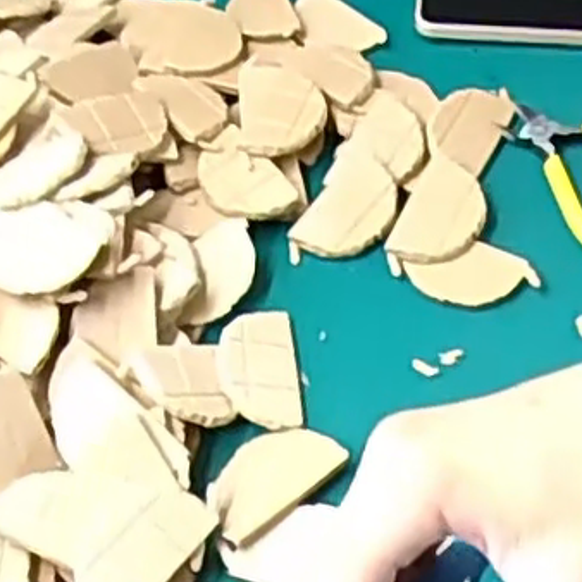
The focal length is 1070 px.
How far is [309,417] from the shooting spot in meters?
0.55

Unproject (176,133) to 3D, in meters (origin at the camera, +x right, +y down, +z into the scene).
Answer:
(-0.068, -0.094, 0.629)

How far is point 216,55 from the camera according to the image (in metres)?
0.68

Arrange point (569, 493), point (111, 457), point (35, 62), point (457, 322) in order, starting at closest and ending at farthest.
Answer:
point (569, 493), point (111, 457), point (457, 322), point (35, 62)

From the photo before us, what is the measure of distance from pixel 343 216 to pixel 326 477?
0.16 metres

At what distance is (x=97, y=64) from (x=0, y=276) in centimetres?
17.7

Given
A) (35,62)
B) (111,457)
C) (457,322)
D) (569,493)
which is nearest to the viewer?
(569,493)

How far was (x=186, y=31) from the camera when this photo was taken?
0.69 meters

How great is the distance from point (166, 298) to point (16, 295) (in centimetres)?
7.6

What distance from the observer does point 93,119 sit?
60.0 cm

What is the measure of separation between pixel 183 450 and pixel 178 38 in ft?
0.96

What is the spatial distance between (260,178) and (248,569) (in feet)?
0.72

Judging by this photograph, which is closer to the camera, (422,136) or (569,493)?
(569,493)

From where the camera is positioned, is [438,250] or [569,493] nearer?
[569,493]

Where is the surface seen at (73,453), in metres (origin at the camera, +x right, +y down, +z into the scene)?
(-0.105, 0.078, 0.519)

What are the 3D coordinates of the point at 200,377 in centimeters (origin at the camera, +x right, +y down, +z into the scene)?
(-4.6, 4.4, 54.6)

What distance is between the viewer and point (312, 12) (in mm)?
701

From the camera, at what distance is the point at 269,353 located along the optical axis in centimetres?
56.2

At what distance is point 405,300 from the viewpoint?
0.58 metres

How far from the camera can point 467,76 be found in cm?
67.7

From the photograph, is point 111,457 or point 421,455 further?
point 111,457

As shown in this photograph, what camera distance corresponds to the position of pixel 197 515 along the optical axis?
500 millimetres

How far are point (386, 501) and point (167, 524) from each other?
0.850ft
